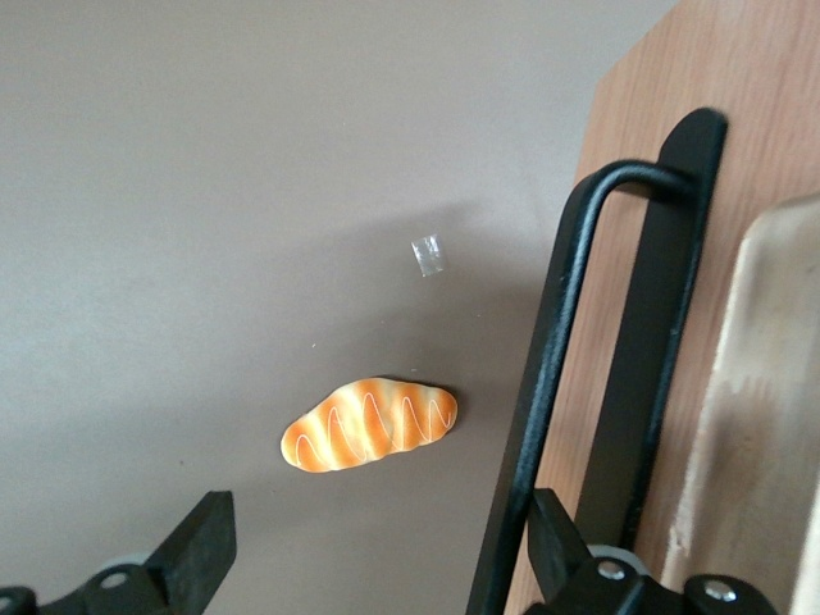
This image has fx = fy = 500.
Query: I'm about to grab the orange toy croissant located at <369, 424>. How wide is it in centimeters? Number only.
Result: 6.0
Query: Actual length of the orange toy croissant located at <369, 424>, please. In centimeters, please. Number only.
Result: 13.4
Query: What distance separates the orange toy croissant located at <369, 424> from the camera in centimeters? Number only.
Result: 36.0
